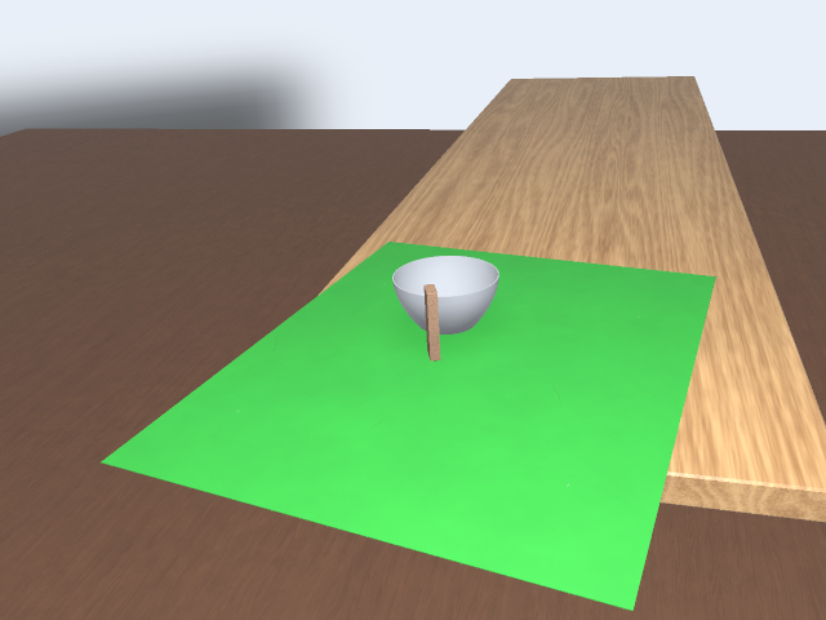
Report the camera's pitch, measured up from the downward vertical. around 65 degrees
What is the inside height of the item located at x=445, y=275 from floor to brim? around 1.9 inches
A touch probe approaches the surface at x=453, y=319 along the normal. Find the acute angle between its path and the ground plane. around 27 degrees
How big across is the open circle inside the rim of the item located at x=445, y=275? around 4.2 inches
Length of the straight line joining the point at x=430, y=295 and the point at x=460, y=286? around 5.5 inches
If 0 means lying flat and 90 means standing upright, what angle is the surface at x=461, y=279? around 67 degrees
